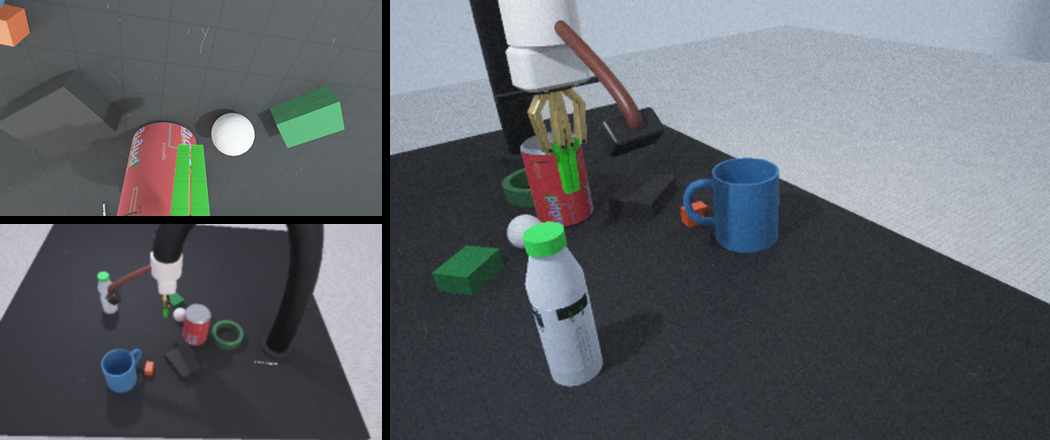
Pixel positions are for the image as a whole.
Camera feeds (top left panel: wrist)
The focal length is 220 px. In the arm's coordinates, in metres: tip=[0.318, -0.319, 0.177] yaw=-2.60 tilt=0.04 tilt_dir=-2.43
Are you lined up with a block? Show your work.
Block: at (308, 116)
Where the gripper would land: (188, 80)
Error right in the picture ≈ 0.113 m
Error up in the picture ≈ -0.026 m
Picture right, in the arm's axes = (cos(yaw), sin(yaw)) = (cos(-2.60), sin(-2.60)) = (-0.857, -0.516)
Picture up, in the arm's axes = (-sin(yaw), cos(yaw)) = (0.516, -0.857)
Move = error right × picture right + error up × picture up = 0.113 × (-0.857, -0.516) + (-0.026) × (0.516, -0.857) = (-0.110, -0.036) m
New position = tip + move = (0.318, -0.319) + (-0.110, -0.036) = (0.208, -0.355) m
Distance to move = √((-0.110)² + (-0.036)²) = 0.116 m
Lined up (within 0.02 m)? 0.116 ≥ 0.02, so no
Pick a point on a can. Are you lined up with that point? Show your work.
Can: at (154, 169)
Where the gripper would land: (188, 80)
Error right in the picture ≈ -0.032 m
Error up in the picture ≈ -0.052 m
Picture right, in the arm's axes = (cos(yaw), sin(yaw)) = (cos(-2.60), sin(-2.60)) = (-0.857, -0.516)
Picture up, in the arm's axes = (-sin(yaw), cos(yaw)) = (0.516, -0.857)
Move = error right × picture right + error up × picture up = -0.032 × (-0.857, -0.516) + (-0.052) × (0.516, -0.857) = (0.001, 0.061) m
New position = tip + move = (0.318, -0.319) + (0.001, 0.061) = (0.319, -0.258) m
Distance to move = √(0.001² + 0.061²) = 0.061 m
Lined up (within 0.02 m)? 0.061 ≥ 0.02, so no
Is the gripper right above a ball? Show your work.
Ball: at (232, 134)
Where the gripper would land: (188, 80)
Error right in the picture ≈ 0.040 m
Error up in the picture ≈ -0.037 m
Picture right, in the arm's axes = (cos(yaw), sin(yaw)) = (cos(-2.60), sin(-2.60)) = (-0.857, -0.516)
Picture up, in the arm's axes = (-sin(yaw), cos(yaw)) = (0.516, -0.857)
Move = error right × picture right + error up × picture up = 0.040 × (-0.857, -0.516) + (-0.037) × (0.516, -0.857) = (-0.053, 0.011) m
New position = tip + move = (0.318, -0.319) + (-0.053, 0.011) = (0.265, -0.308) m
Distance to move = √((-0.053)² + 0.011²) = 0.054 m
Lined up (within 0.02 m)? 0.054 ≥ 0.02, so no
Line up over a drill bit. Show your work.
Drill bit: at (104, 209)
Where the gripper would land: (188, 80)
Error right in the picture ≈ -0.146 m
Error up in the picture ≈ -0.270 m
Picture right, in the arm's axes = (cos(yaw), sin(yaw)) = (cos(-2.60), sin(-2.60)) = (-0.857, -0.516)
Picture up, in the arm's axes = (-sin(yaw), cos(yaw)) = (0.516, -0.857)
Move = error right × picture right + error up × picture up = -0.146 × (-0.857, -0.516) + (-0.270) × (0.516, -0.857) = (-0.014, 0.307) m
New position = tip + move = (0.318, -0.319) + (-0.014, 0.307) = (0.304, -0.012) m
Distance to move = √((-0.014)² + 0.307²) = 0.307 m
Lined up to begin with (within 0.02 m)? 0.307 ≥ 0.02, so no
